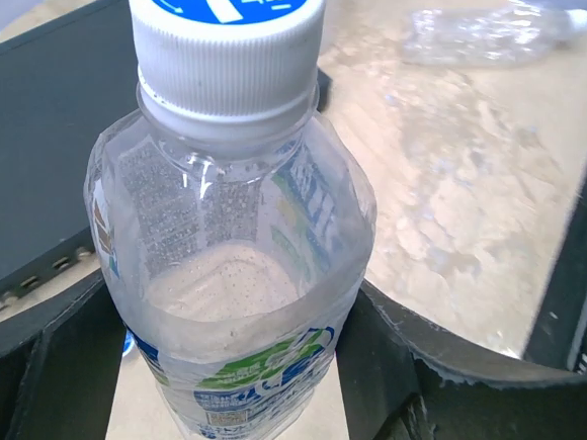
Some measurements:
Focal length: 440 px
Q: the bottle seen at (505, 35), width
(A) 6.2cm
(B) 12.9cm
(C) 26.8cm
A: (A) 6.2cm
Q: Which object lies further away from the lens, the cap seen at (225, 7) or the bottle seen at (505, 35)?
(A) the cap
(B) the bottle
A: (B) the bottle
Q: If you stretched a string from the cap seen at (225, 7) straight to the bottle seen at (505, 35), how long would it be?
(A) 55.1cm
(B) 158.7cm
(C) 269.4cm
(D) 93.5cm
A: (A) 55.1cm
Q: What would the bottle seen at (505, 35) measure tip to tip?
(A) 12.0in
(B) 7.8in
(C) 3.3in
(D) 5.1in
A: (B) 7.8in
